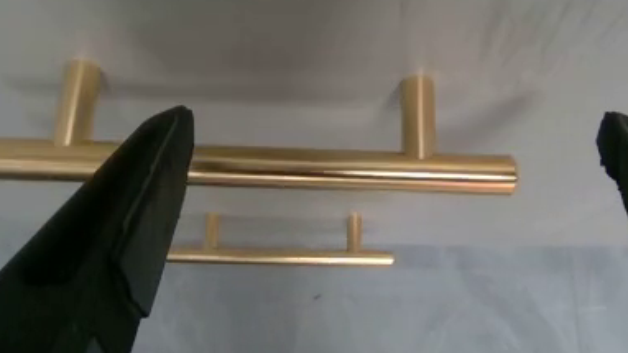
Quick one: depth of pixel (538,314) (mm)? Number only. 500
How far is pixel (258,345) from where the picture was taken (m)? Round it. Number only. 0.50
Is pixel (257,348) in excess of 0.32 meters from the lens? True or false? true
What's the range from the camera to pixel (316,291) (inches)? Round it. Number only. 20
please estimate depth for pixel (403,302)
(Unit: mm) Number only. 504
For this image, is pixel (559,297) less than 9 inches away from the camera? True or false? false
